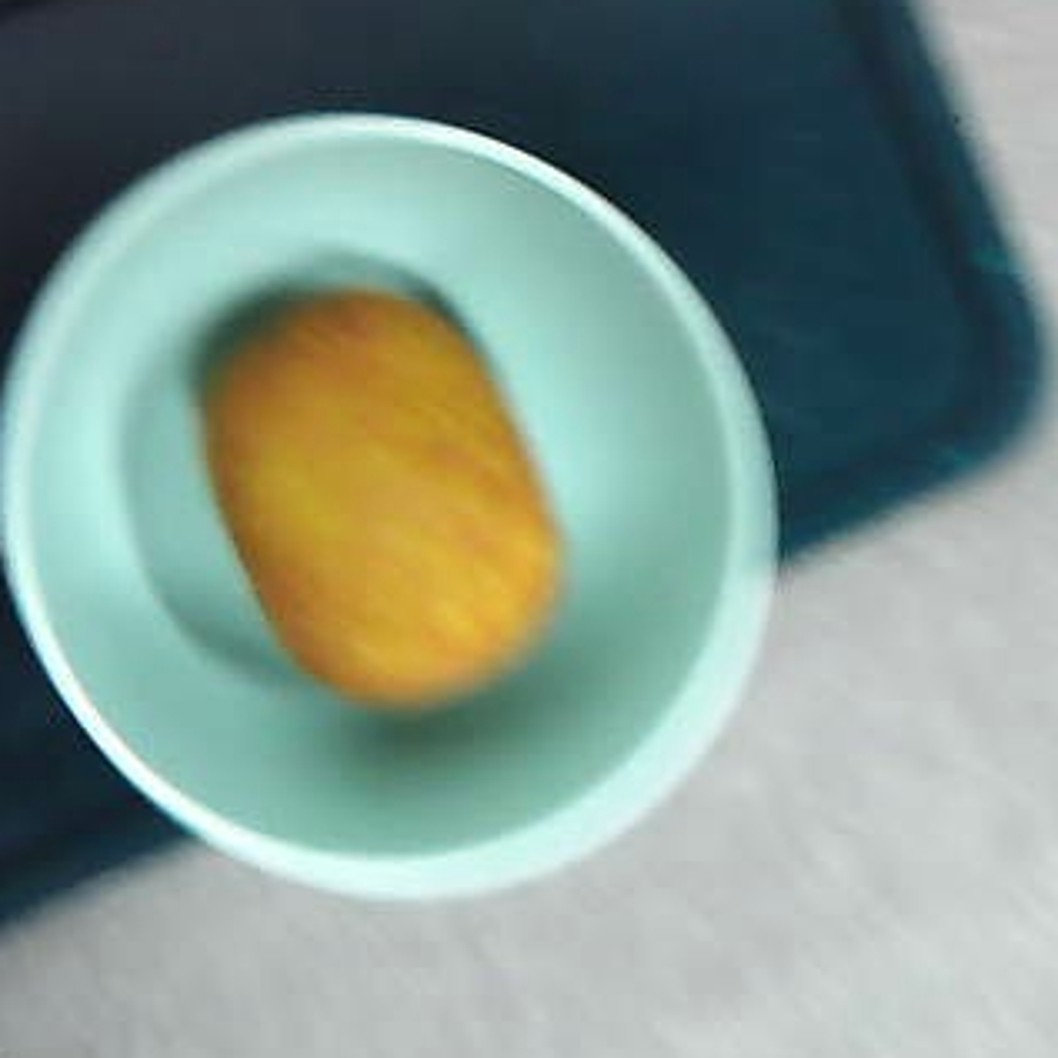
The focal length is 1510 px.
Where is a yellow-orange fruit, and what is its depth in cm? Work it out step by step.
Pixel: (385, 495)
Edge pixels: (287, 302), (473, 690)
Apparent size = sqrt((473 - 287)^2 + (690 - 302)^2) = 430 px
Real size: about 7.5 cm
Distance = focal length * real size / apparent size = 1510 * 7.5 / 430 = 26.3 cm
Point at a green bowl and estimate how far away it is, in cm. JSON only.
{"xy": [629, 745], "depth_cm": 26.2}
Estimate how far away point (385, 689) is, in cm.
26.6
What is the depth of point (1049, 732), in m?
0.33
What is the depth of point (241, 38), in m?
0.30
